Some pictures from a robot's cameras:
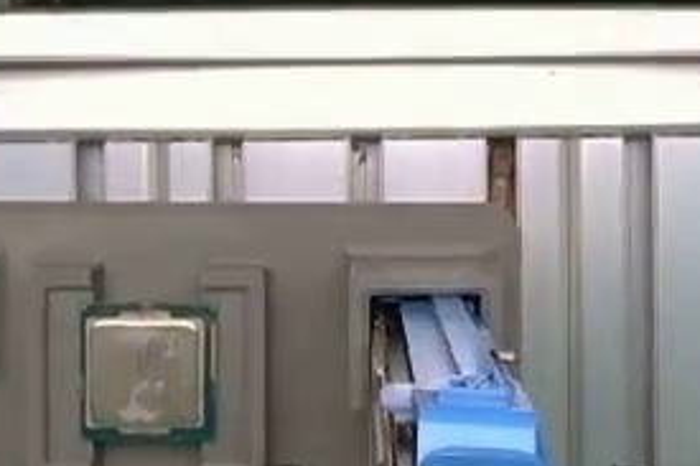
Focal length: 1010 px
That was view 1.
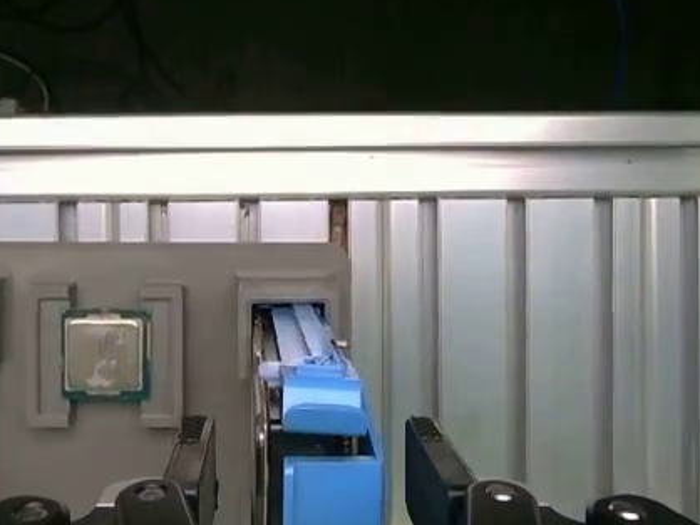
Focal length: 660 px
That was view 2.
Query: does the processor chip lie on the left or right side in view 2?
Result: left
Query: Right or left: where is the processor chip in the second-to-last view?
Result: left
